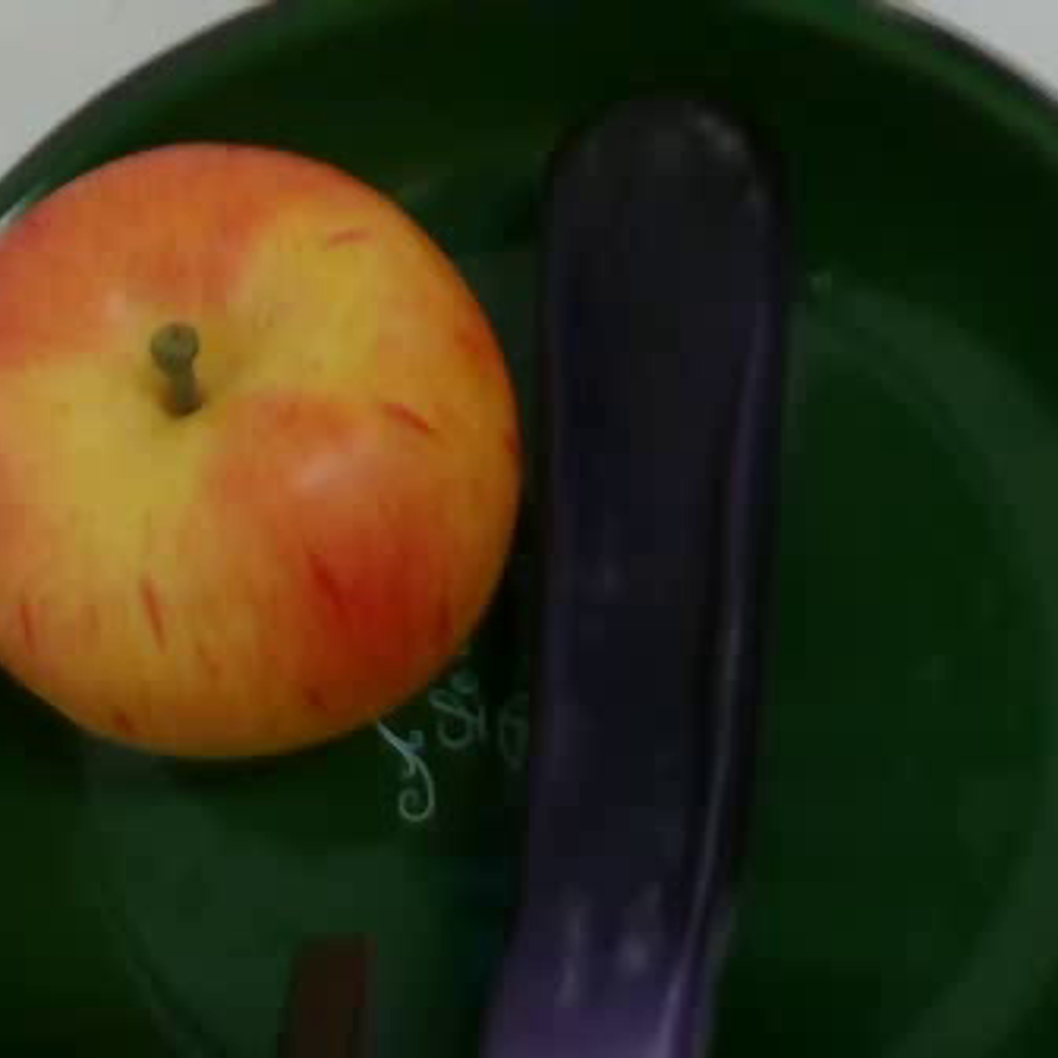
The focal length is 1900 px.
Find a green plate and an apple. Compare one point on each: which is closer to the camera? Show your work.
Green plate: pixel (1056, 675), depth ~ 28.6 cm
Apple: pixel (215, 458), depth ~ 24.0 cm
Compare the depths: 24.0 < 28.6
Closer to the camera: apple
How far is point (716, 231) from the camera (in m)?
0.28
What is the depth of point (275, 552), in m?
0.24
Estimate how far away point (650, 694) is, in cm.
26.3
